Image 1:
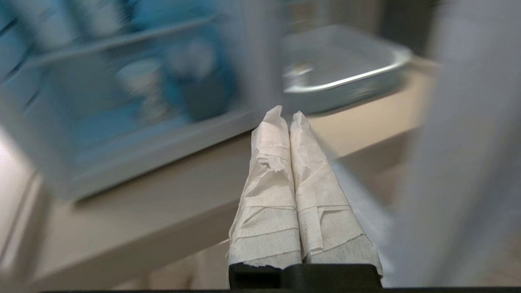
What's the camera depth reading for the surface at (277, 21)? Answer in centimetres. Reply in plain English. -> I'd estimate 35.7 centimeters.
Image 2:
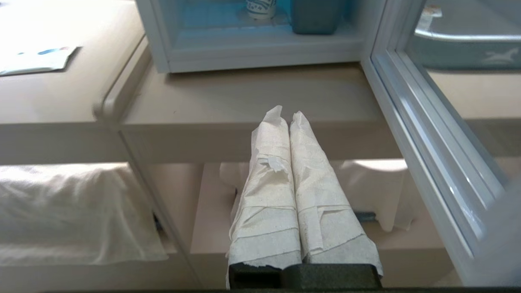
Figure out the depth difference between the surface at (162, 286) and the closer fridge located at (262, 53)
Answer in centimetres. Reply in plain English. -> My estimate is 49.1 centimeters.
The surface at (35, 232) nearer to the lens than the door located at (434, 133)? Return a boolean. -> False
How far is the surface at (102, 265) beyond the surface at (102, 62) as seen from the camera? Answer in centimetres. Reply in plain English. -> Around 24.6 centimeters deeper.
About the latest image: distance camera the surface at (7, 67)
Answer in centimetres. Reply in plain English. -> Estimated at 49.8 centimeters.
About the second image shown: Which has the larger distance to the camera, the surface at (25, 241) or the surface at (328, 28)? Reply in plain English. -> My answer is the surface at (25, 241).
